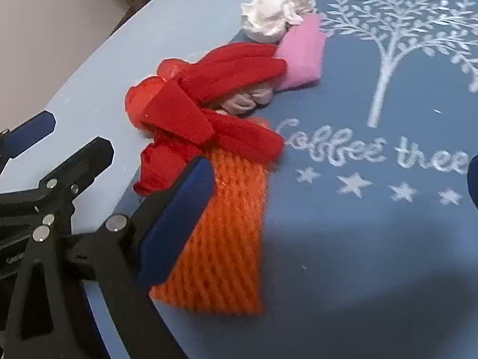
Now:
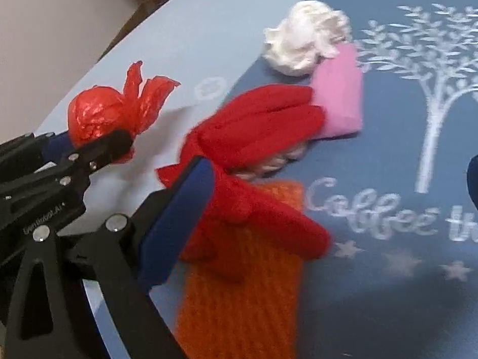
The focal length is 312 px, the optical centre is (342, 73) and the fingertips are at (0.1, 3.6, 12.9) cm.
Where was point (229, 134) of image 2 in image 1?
[201, 74]
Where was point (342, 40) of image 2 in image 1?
[309, 12]
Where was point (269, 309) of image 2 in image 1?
[236, 225]
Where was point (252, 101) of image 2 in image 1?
[224, 52]
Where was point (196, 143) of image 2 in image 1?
[174, 86]
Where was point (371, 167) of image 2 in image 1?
[329, 109]
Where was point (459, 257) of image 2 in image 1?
[406, 180]
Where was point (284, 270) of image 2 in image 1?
[251, 190]
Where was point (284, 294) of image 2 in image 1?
[250, 211]
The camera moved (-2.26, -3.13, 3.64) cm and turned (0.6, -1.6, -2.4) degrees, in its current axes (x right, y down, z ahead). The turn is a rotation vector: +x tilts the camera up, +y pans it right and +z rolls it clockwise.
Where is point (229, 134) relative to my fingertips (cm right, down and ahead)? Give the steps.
Match in image 1: (201, 74)
Lens distortion: too large to triangulate
Estimated depth ≈ 16.7 cm
Right of the camera ≈ -6.4 cm
Down from the camera ≈ 3.5 cm
From the fingertips = (right, down, depth) − fingertips = (-6.4, 3.5, 16.7) − (0.1, 3.6, 12.9) = (-6.5, -0.1, 3.8) cm
Between the fingers? no
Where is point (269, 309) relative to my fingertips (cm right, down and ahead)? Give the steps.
Match in image 1: (236, 225)
Lens distortion: too large to triangulate
Estimated depth ≈ 11.5 cm
Right of the camera ≈ -3.5 cm
Down from the camera ≈ 11.4 cm
From the fingertips = (right, down, depth) − fingertips = (-3.5, 11.4, 11.5) − (0.1, 3.6, 12.9) = (-3.6, 7.8, -1.4) cm
Between the fingers? no
